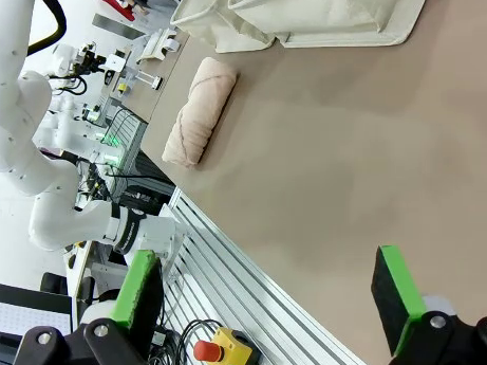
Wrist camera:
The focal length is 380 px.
The span of the cream towel near (213, 81) from edge to edge is 7 centimetres.
